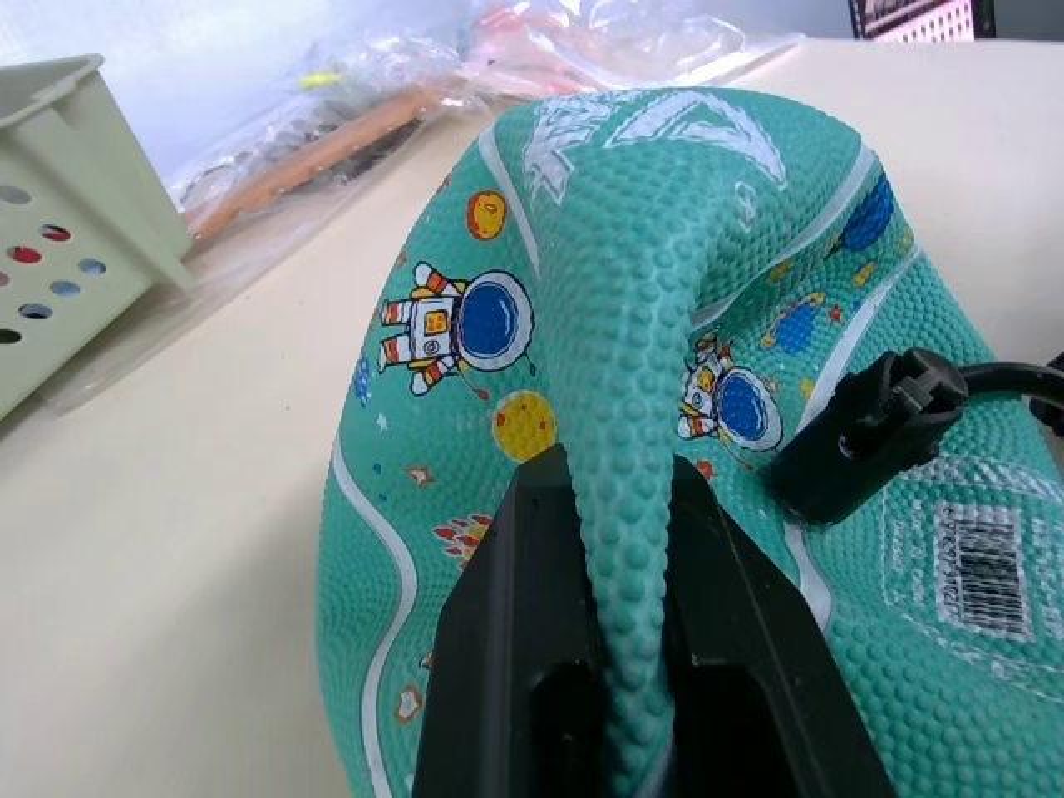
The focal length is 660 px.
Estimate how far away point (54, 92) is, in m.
0.293
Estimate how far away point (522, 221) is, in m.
0.101
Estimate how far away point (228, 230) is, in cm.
42.9
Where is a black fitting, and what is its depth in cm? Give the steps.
Position in the image: (863, 433)
Opposite edges: (775, 494), (956, 370)
Apparent span = √((956 − 775)² + (494 − 370)²) = 219 px
Real span ≈ 3.8 cm
Distance = focal length × real span / apparent span = 660 × 3.8 / 219 = 11.5 cm
